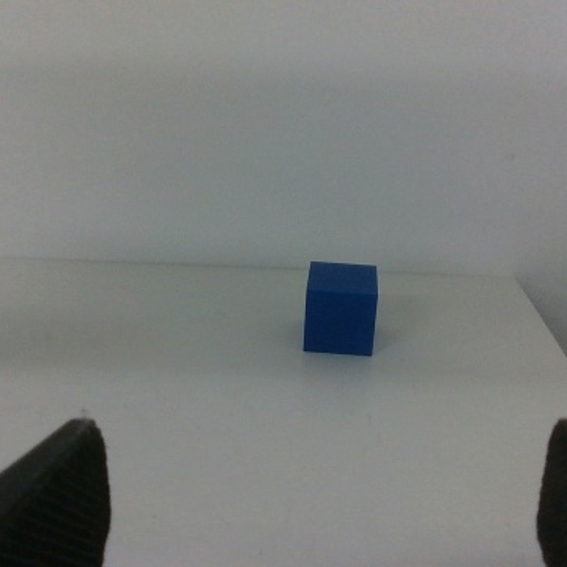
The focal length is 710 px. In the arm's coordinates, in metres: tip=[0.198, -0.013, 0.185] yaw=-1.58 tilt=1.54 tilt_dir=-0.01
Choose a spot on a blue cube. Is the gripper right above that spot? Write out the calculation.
Blue cube: at (339, 307)
Where the gripper would land: below the image
Offset right in the image ~ 0.033 m
Offset up in the image ~ 0.358 m
Image right, in the arm's axes = (cos(yaw), sin(yaw)) = (cos(-1.58), sin(-1.58)) = (-0.009, -1.000)
Image up, in the arm's axes = (-sin(yaw), cos(yaw)) = (1.000, -0.009)
Move = offset right * image right + offset up * image up = 0.033 * (-0.009, -1.000) + 0.358 * (1.000, -0.009) = (0.358, -0.036) m
Goal = tip + move = (0.198, -0.013) + (0.358, -0.036) = (0.556, -0.049) m
Distance to move = sqrt(0.358**2 + (-0.036)**2) = 0.360 m
Lined up (within 0.02 m)? 0.360 >= 0.02, so no
